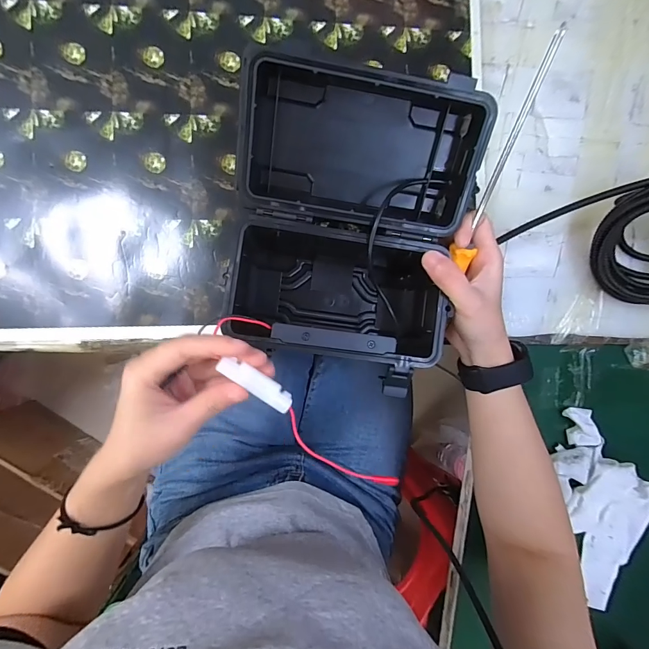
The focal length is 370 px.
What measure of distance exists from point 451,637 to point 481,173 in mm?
496

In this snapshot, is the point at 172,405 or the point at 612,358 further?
the point at 612,358

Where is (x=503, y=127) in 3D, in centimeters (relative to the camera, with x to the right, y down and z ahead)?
(19.6, -21.6, 40.0)

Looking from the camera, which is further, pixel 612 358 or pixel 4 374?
pixel 4 374

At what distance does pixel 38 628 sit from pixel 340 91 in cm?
47.7

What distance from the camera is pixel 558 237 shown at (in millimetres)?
399

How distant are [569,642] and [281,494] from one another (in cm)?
28.6

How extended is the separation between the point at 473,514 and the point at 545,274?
270mm

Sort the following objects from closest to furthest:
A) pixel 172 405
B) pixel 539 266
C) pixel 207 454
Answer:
pixel 172 405 < pixel 539 266 < pixel 207 454

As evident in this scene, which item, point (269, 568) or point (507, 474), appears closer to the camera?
point (269, 568)

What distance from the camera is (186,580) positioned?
0.804 ft

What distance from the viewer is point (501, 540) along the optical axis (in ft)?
1.14

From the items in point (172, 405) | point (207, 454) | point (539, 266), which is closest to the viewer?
point (172, 405)

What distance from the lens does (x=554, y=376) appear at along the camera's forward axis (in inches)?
16.22

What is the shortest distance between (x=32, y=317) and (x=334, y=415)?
14.63 inches

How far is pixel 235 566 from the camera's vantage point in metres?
0.27

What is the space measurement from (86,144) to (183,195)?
10.1 cm

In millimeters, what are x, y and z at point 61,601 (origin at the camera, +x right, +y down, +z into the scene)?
(-208, 219, 289)

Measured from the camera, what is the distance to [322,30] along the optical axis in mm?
376

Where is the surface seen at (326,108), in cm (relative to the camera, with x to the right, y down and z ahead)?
(0.2, -17.1, 28.9)

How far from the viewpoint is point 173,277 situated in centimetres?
35.8

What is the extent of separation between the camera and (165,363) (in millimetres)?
236

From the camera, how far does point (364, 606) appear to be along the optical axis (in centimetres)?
25.8
